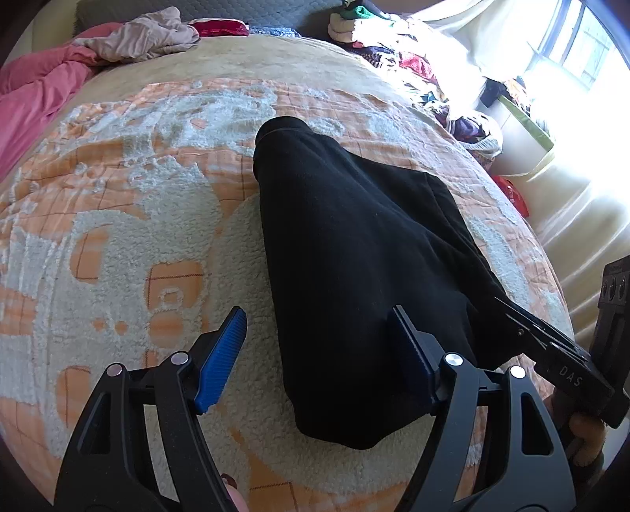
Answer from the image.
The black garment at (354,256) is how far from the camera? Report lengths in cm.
13.6 centimetres
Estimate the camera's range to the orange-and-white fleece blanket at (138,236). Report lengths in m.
0.167 metres
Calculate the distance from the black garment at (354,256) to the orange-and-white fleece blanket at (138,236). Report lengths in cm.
17.7 centimetres
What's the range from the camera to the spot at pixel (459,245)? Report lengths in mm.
177 millimetres
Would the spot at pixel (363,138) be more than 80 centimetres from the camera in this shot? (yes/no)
no
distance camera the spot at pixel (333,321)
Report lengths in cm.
11.3 centimetres
